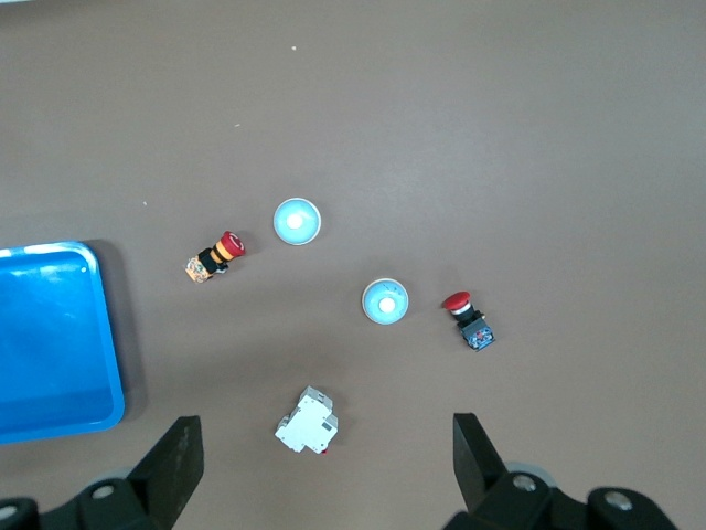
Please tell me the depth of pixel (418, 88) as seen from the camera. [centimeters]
57.3
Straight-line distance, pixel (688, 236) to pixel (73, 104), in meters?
0.868
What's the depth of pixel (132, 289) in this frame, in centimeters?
59.5
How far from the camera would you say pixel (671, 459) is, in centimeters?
62.5
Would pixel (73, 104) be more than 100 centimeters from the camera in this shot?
No.
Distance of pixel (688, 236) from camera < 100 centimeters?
Yes.
